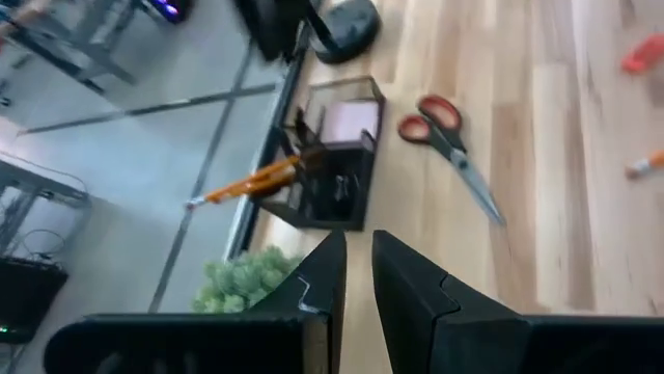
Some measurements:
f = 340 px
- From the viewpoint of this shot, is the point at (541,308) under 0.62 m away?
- yes
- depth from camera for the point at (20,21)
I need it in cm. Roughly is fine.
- 258 cm
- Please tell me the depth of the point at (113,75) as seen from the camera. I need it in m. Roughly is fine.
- 3.40 m
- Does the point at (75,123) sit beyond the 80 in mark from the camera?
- yes
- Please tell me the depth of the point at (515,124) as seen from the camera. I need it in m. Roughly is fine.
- 0.39 m
